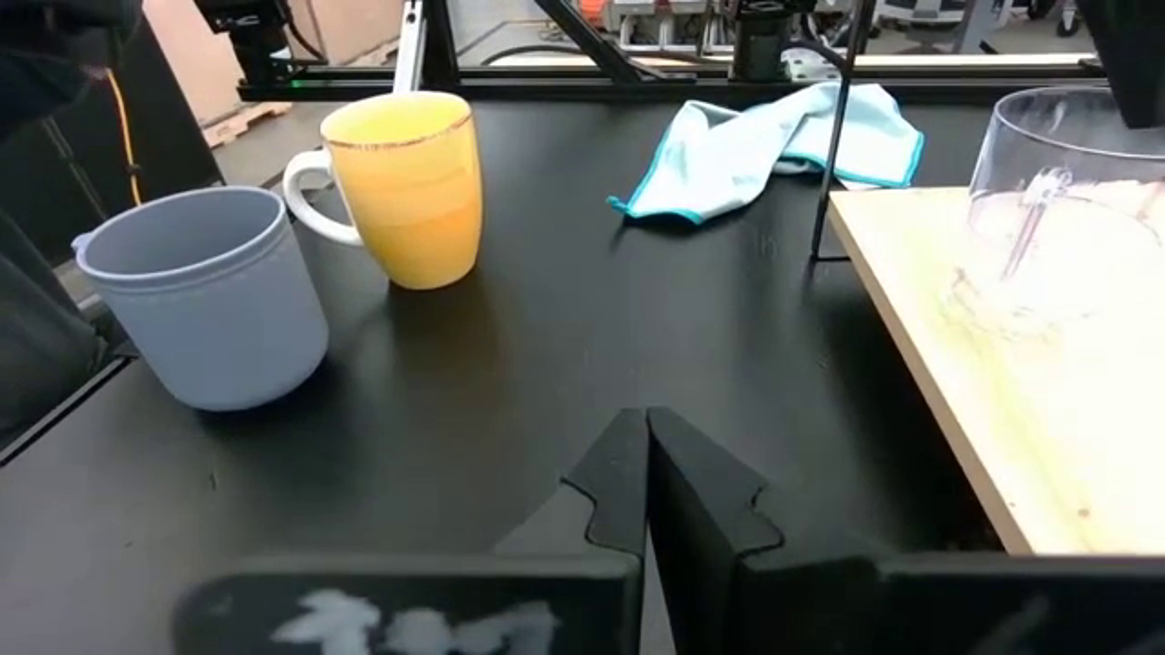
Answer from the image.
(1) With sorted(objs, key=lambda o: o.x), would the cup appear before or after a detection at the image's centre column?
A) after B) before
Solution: B)
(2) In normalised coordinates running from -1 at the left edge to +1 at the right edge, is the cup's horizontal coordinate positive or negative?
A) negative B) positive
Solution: A)
